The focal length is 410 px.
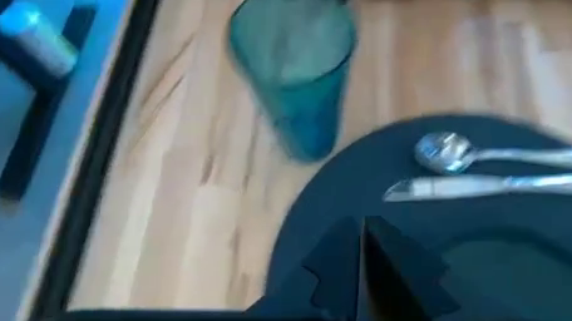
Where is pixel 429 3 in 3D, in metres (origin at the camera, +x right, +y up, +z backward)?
(0.175, 0.191, -0.480)

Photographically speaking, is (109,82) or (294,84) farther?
(109,82)

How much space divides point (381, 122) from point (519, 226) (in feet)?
0.543

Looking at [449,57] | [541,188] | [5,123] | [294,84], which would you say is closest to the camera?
[294,84]

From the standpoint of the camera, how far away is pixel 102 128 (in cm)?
44.1

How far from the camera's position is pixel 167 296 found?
365mm

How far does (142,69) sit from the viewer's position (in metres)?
0.479

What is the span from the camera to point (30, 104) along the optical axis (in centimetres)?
148.3

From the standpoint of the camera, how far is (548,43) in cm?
44.0

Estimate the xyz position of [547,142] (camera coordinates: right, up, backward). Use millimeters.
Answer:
(263, 18, -384)

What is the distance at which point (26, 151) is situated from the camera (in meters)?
1.398

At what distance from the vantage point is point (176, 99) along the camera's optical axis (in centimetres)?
45.6

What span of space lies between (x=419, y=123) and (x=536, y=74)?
150mm

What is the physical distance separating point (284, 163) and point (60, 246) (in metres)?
0.216

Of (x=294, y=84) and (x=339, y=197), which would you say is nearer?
(x=294, y=84)

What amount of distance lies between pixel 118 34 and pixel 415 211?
387 mm

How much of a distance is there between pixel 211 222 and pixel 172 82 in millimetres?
173

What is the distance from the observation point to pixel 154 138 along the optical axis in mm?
438

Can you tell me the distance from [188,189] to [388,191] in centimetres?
19.4

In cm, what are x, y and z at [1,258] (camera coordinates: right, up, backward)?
(-83.5, -29.2, -127.2)

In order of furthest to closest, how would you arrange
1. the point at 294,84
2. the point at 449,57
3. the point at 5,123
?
the point at 5,123 > the point at 449,57 > the point at 294,84

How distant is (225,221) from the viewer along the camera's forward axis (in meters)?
0.390

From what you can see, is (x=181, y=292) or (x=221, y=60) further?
(x=221, y=60)
